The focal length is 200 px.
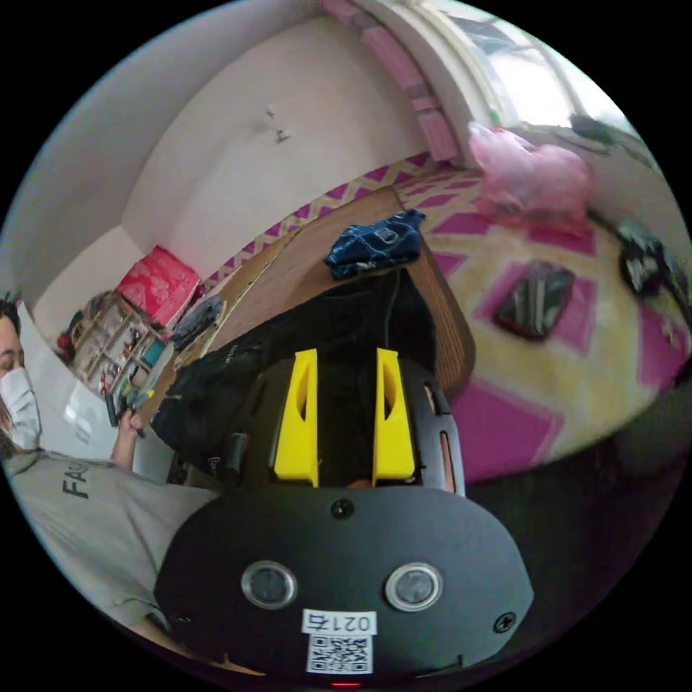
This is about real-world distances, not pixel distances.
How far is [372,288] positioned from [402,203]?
98.4 centimetres

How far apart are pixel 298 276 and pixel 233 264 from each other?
2709 mm

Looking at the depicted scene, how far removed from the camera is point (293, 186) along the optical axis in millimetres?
1952

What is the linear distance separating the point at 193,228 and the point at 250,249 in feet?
3.57

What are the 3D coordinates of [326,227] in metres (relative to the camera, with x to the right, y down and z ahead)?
(-0.157, -1.013, 1.491)

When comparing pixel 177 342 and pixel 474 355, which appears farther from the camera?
pixel 177 342

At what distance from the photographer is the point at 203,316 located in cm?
106.5

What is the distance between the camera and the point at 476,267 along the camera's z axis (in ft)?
1.33

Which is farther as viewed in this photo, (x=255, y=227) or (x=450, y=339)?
(x=255, y=227)

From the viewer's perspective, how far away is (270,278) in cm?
121.9

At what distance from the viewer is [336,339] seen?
1.423 ft

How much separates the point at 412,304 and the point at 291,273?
0.87 meters

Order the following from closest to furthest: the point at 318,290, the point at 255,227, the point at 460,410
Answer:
1. the point at 460,410
2. the point at 318,290
3. the point at 255,227

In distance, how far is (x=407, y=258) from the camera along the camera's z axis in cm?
53.8

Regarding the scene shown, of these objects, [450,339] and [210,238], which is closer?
[450,339]

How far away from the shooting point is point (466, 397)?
0.830ft

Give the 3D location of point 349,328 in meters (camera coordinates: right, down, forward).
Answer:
(0.009, -0.049, 0.435)

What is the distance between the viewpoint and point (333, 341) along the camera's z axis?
439mm

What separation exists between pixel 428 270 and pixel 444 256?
7.9cm

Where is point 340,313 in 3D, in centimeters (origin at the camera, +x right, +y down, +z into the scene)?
(-1.3, -9.2, 49.3)

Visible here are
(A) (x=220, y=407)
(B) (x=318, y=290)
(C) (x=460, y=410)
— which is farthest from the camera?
(B) (x=318, y=290)

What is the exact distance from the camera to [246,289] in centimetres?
138.8

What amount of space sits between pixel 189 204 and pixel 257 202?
1.18 m
